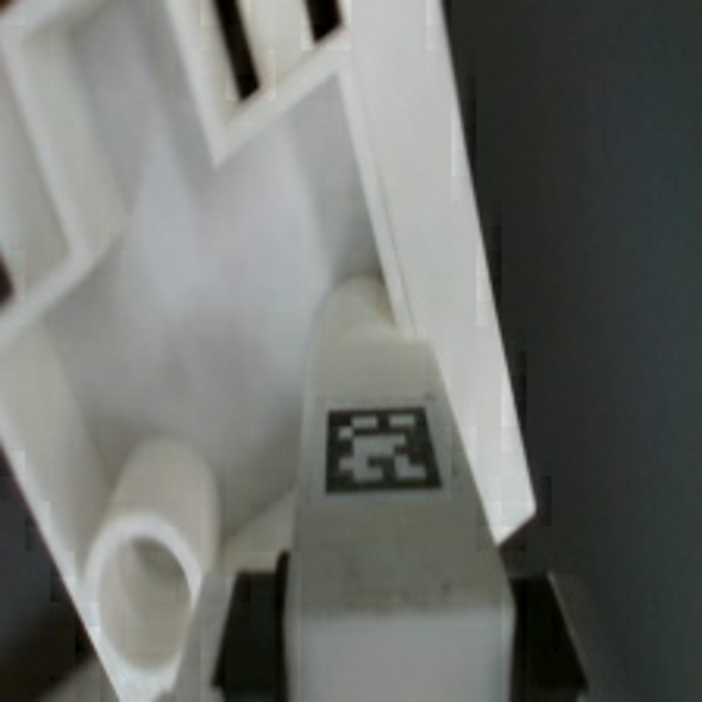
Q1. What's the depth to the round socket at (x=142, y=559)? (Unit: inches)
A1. Around 6.5 inches.

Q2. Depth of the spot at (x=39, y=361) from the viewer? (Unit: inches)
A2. Around 5.6 inches.

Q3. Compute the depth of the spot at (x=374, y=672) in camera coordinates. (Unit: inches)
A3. Around 2.6 inches.

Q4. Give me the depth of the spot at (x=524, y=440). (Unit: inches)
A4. Around 6.8 inches.

